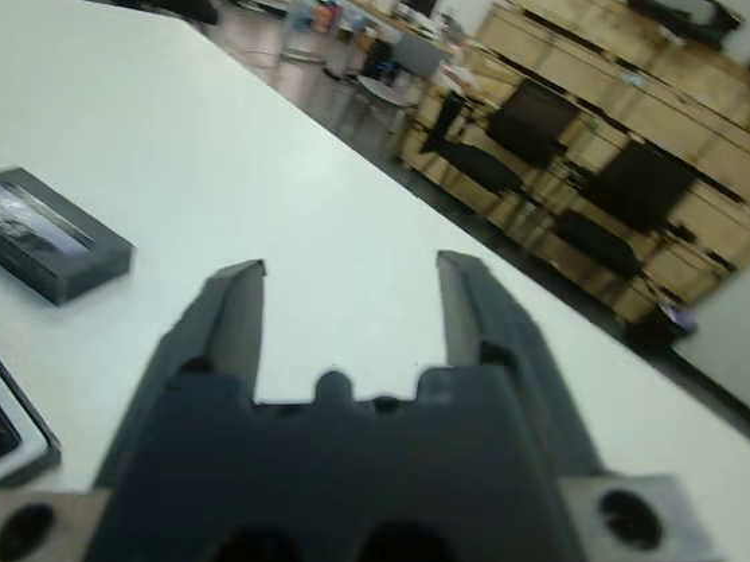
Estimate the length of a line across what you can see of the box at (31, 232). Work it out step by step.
Actual size: about 6.1 cm
Edges: (7, 267), (58, 194)
Size in pixels = sqrt((58 - 7)^2 + (267 - 194)^2) = 89 px
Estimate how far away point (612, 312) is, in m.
2.38
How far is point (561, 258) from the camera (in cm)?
238.4
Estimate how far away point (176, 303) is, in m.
0.28
